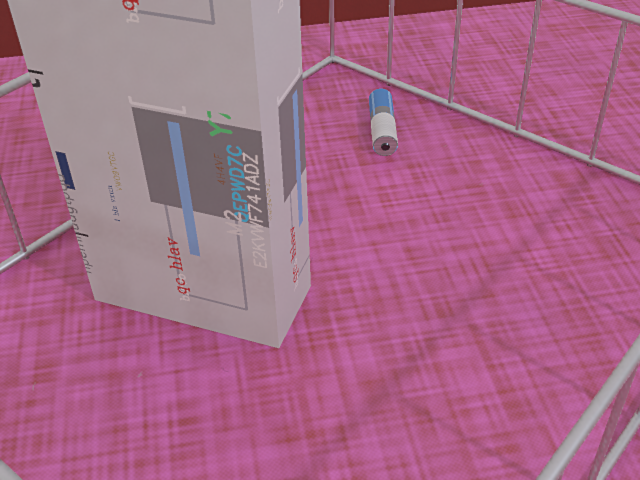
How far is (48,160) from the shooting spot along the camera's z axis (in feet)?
1.562

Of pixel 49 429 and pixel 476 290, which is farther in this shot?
pixel 476 290

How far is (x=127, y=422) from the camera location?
33.9cm

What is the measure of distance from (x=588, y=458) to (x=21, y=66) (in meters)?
0.435

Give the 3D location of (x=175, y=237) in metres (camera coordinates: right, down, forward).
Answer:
(-0.060, -0.001, 0.341)

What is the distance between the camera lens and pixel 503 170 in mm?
460

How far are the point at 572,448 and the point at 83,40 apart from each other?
208 millimetres

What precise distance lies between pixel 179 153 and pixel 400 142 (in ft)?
0.659

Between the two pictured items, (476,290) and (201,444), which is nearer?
(201,444)

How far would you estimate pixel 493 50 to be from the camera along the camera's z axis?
0.560m

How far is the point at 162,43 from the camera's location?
0.279m

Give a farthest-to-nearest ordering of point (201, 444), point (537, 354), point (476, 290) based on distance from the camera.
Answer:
point (476, 290) > point (537, 354) > point (201, 444)

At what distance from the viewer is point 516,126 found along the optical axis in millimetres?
479

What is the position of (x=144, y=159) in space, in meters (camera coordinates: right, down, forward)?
(-0.068, -0.031, 0.318)

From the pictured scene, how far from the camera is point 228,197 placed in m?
0.316

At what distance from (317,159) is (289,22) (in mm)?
182

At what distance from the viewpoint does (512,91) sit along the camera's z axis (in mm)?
521

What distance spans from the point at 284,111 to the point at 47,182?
207 mm

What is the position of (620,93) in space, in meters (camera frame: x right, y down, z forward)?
(0.188, -0.092, 0.516)

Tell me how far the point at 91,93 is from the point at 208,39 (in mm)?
60

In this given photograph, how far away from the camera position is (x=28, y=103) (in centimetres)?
52.2

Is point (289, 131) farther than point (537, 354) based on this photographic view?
No

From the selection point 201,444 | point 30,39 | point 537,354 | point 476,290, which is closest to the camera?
point 30,39
